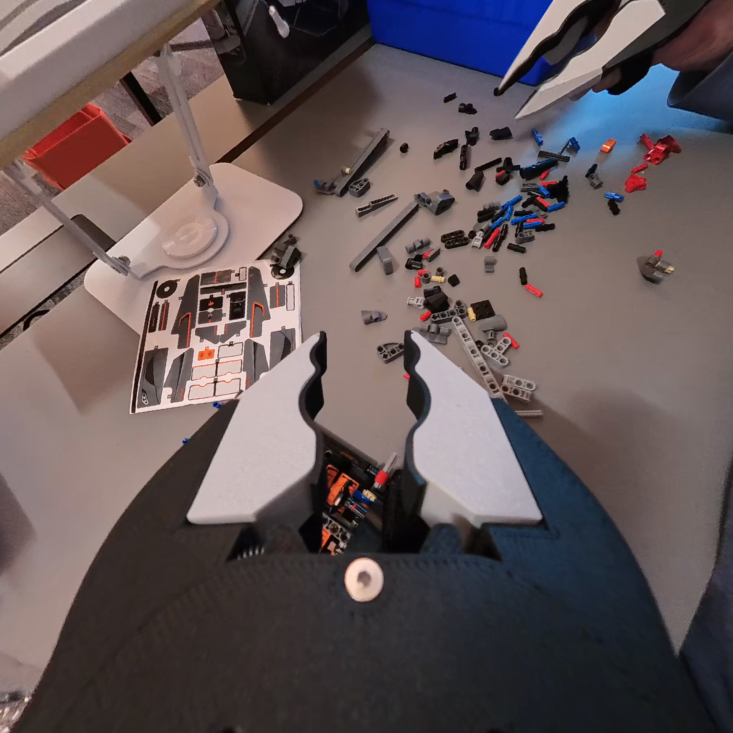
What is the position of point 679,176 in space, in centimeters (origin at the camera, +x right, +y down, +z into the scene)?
(30.5, -18.5, 29.9)

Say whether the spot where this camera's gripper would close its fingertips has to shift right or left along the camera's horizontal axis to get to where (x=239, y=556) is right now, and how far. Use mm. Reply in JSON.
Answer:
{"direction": "left", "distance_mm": 24}

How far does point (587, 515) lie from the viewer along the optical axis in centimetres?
6.2

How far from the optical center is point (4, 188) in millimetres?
1829

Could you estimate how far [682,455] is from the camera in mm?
211

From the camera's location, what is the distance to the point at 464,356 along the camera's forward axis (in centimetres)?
25.8

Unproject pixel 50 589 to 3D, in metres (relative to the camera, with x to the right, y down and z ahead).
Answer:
(-0.234, 0.165, 0.228)

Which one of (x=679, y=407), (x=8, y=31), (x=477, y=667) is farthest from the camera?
(x=679, y=407)

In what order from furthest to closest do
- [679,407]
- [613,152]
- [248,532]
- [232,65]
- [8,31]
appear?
[232,65], [613,152], [679,407], [8,31], [248,532]

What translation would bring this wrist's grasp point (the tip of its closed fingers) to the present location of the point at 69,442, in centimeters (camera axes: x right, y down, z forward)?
(-26.3, 8.3, 12.1)

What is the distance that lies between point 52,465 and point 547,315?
1.461ft

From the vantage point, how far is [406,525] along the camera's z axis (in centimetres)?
19.8

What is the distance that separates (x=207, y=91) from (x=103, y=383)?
476 millimetres

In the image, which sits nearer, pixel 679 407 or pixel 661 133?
pixel 679 407

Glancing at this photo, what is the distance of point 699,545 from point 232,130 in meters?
0.634

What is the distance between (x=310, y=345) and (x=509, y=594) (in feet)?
0.313

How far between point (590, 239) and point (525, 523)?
0.323 metres

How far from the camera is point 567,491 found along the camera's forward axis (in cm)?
6.7

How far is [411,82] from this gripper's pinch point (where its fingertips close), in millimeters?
459

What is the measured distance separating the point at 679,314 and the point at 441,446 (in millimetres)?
296

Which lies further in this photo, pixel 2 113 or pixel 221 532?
pixel 2 113

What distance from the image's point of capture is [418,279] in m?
0.287

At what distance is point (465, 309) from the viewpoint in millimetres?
266

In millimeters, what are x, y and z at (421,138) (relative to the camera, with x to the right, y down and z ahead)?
(66, -275, 371)

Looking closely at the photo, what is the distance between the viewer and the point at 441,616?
4.5 cm

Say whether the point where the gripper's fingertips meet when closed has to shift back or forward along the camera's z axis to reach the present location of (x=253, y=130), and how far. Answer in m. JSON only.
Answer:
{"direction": "forward", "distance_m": 0.269}

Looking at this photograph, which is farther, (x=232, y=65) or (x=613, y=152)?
(x=232, y=65)
